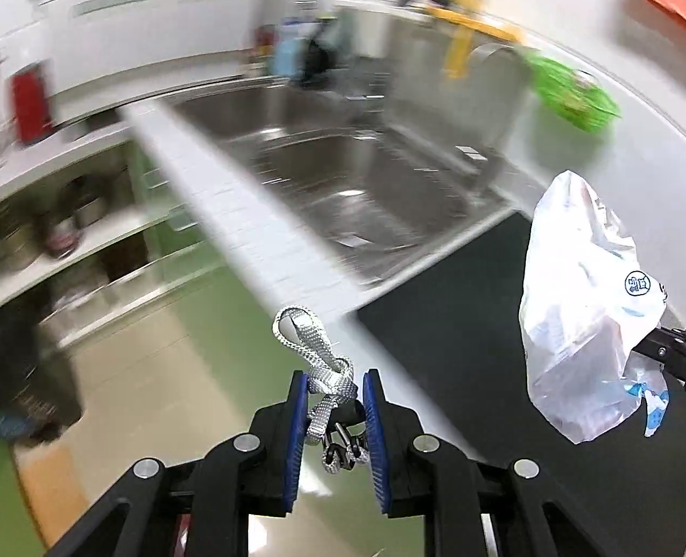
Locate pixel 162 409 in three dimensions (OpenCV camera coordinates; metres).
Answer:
(-0.591, 0.423, 0.908)

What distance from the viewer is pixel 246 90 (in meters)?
0.785

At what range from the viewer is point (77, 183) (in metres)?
0.824

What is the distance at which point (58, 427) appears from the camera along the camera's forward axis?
722 millimetres

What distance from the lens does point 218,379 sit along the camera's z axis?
1.032 m

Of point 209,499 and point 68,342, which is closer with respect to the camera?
point 209,499

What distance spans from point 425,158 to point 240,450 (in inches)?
25.84

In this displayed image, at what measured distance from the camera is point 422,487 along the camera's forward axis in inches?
2.45

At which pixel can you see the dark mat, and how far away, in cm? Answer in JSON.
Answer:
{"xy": [467, 328], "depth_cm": 33.6}

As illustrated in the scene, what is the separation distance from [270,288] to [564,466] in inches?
14.06

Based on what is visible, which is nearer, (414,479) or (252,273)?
(414,479)

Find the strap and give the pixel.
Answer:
[316, 360]

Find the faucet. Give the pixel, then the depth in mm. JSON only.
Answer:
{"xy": [496, 48], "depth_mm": 341}

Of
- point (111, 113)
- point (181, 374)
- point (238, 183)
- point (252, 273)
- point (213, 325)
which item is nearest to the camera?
point (252, 273)

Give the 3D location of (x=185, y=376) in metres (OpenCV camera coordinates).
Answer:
(-0.535, 0.329, 1.007)

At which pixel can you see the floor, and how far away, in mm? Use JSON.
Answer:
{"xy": [182, 381], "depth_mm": 992}

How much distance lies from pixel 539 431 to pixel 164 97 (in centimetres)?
99.0

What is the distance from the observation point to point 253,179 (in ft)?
1.475

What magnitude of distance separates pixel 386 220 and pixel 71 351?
1.202 m

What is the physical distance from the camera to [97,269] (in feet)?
3.207

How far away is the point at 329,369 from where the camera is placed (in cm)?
11.9

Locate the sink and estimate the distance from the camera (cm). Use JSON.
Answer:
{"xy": [359, 188], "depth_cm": 69.9}
